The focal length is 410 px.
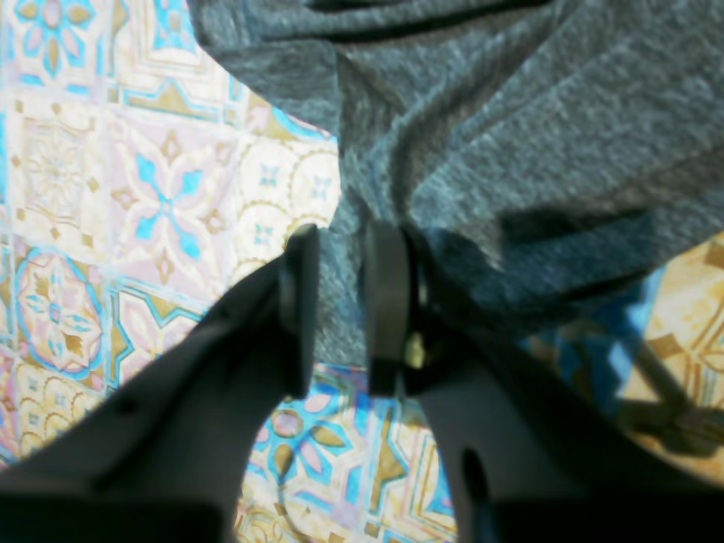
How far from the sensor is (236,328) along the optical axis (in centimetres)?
7.8

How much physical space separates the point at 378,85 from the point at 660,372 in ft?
0.483

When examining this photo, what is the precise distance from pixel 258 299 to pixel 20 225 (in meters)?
0.273

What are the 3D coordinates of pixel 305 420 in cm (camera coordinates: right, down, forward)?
(-2.9, 7.6, 20.7)

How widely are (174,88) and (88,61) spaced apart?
0.063 meters

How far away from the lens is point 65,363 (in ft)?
0.890

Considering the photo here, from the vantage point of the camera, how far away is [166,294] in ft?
0.747

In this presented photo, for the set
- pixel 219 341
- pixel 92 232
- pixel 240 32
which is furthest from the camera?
pixel 92 232

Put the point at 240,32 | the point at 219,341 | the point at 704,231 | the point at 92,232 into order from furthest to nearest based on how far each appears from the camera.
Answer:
the point at 92,232, the point at 240,32, the point at 704,231, the point at 219,341

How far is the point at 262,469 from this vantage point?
0.223m

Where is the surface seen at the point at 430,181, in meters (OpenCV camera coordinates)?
(0.024, -0.032, 0.146)

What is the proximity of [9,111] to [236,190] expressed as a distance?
0.582ft

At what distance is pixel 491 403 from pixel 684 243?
0.324 feet

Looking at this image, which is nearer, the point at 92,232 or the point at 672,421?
the point at 672,421

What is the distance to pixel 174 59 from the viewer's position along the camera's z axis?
0.200 meters

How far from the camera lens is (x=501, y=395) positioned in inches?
2.59

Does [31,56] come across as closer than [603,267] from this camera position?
No

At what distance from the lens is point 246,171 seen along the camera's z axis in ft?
0.645

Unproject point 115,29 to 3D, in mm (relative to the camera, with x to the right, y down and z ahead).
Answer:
(-128, -125, 210)

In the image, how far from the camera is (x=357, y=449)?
20.0 centimetres

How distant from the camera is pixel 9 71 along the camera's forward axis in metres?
0.246

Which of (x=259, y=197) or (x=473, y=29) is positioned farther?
(x=259, y=197)
